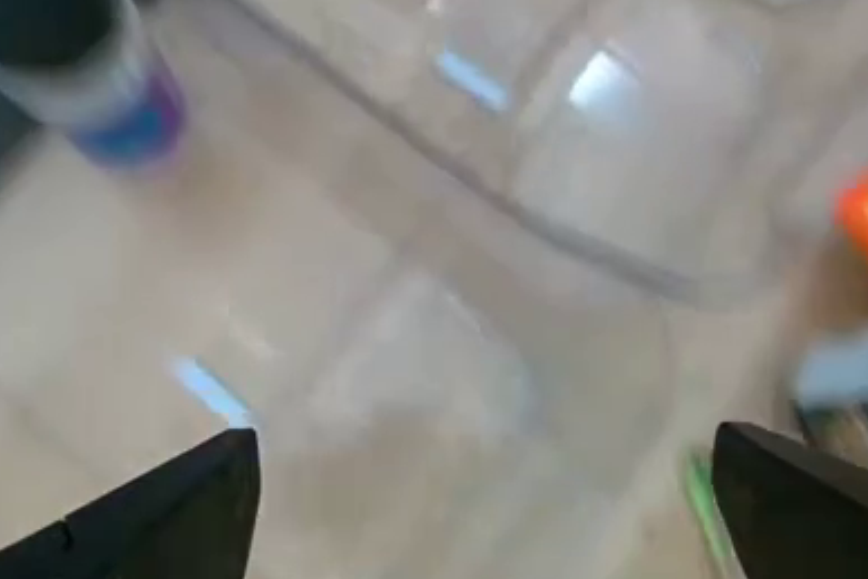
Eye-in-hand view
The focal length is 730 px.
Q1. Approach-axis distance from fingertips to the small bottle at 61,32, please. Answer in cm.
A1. 11.1cm from the fingertips.

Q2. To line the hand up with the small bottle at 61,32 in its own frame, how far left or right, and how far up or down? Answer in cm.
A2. Move the gripper 10.5cm left and 6.2cm up.

